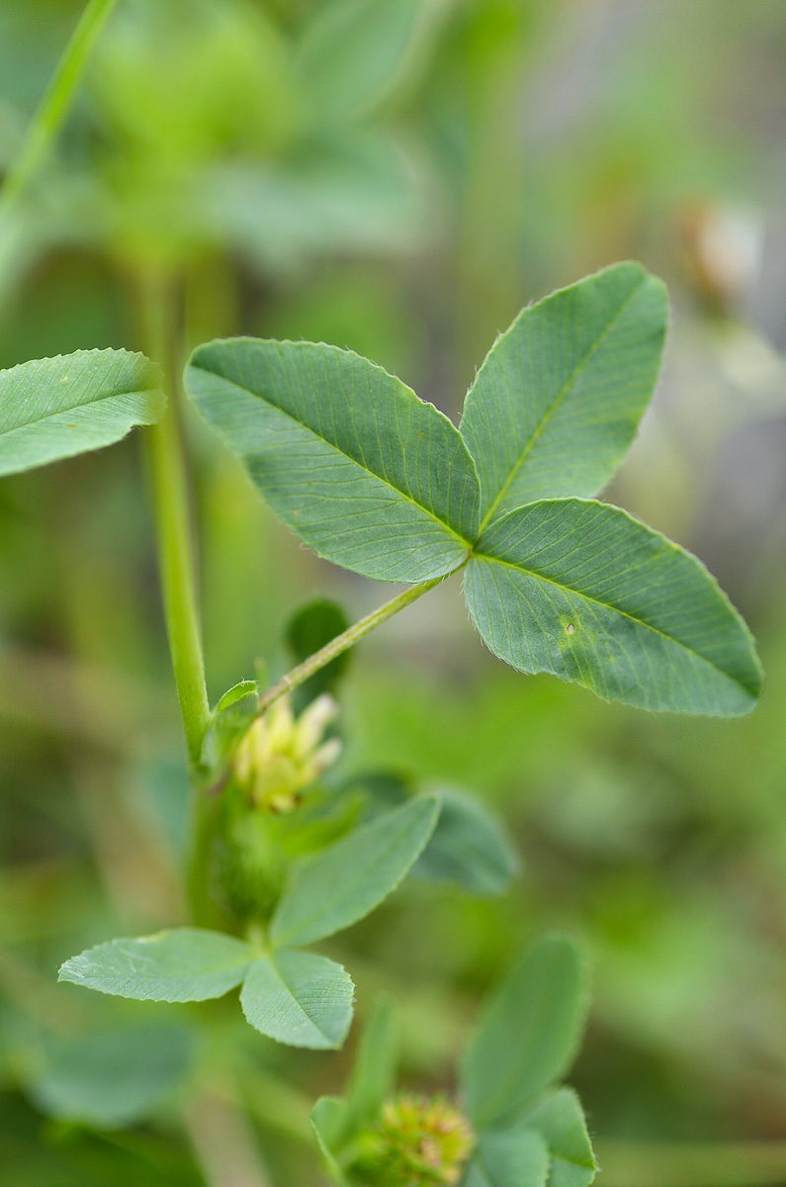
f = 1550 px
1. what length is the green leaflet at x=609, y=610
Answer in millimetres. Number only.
20
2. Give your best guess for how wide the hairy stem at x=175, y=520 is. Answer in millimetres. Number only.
2
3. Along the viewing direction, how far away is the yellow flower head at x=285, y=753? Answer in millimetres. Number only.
112
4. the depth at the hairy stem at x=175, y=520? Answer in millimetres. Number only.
112
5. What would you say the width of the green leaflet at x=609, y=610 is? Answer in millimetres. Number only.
11
